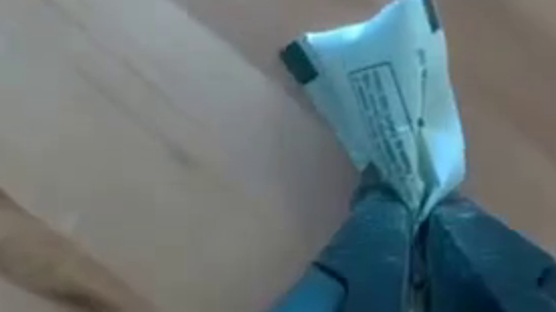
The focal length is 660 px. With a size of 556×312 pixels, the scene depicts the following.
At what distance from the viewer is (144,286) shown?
0.123 meters

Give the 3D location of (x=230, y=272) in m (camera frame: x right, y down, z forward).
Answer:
(-0.008, 0.020, 0.120)

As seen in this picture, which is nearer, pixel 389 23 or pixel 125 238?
pixel 389 23

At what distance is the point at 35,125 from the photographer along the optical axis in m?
0.118

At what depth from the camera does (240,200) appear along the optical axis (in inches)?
4.58

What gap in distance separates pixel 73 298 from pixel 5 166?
27mm

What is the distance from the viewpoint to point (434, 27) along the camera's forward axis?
0.100 meters

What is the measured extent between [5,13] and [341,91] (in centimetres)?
5.9

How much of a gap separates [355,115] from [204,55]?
2.8 cm

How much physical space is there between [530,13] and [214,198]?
0.062 meters

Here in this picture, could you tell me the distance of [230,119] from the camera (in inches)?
4.46

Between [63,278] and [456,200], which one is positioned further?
[63,278]

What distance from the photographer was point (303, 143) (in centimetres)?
11.2

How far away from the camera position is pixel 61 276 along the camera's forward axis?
12.4 cm

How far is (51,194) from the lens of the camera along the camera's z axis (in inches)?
4.77

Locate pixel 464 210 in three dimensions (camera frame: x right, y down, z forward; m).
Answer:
(0.027, 0.008, 0.093)

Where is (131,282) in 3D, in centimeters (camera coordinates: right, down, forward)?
(-2.5, 2.2, 12.3)

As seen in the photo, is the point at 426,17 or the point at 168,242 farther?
the point at 168,242

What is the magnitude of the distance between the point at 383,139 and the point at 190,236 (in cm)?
4.0

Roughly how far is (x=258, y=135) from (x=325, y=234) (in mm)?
21

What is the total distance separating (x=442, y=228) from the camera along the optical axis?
0.287 feet
